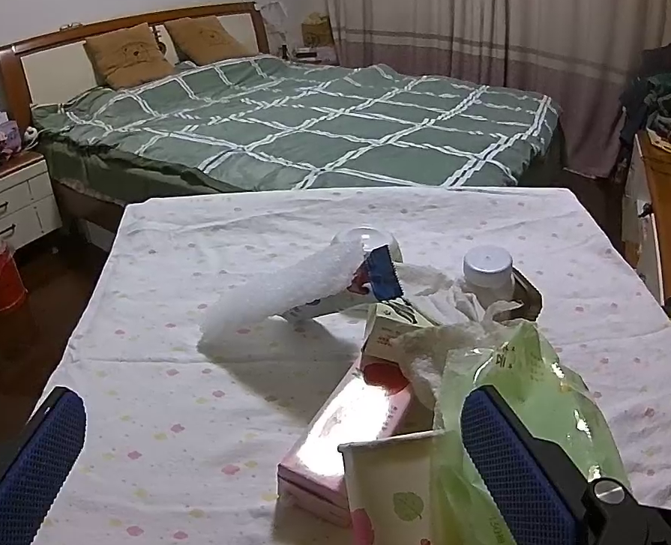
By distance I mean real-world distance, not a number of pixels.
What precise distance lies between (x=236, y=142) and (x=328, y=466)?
4.489ft

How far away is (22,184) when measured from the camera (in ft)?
5.442

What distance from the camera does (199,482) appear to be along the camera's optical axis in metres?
0.278

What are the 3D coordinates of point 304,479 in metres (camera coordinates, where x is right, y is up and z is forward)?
(-0.015, -0.118, 0.245)

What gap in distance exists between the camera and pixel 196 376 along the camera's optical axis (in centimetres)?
36.1

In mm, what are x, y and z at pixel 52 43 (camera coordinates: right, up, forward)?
(-1421, 1205, 1847)

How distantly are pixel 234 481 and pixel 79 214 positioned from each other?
6.128ft

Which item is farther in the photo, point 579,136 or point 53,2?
point 579,136

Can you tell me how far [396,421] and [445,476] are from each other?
85mm

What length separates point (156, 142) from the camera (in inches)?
58.33

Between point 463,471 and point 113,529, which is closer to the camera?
point 463,471

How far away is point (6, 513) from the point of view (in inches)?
2.38

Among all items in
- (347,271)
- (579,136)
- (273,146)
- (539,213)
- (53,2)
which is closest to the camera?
(347,271)

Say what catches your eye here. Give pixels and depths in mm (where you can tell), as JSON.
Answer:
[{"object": "paper cup", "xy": [396, 504], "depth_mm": 197}, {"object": "white jar", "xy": [488, 273], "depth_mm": 343}, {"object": "crumpled green plastic bag", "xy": [531, 396], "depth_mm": 226}, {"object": "white foam roll", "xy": [278, 291], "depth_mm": 361}, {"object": "pink box", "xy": [342, 433]}]

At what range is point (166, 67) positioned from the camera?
88.16 inches

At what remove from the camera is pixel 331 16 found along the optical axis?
10.941 ft

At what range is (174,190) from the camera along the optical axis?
1.353 metres

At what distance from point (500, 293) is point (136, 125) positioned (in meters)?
1.786
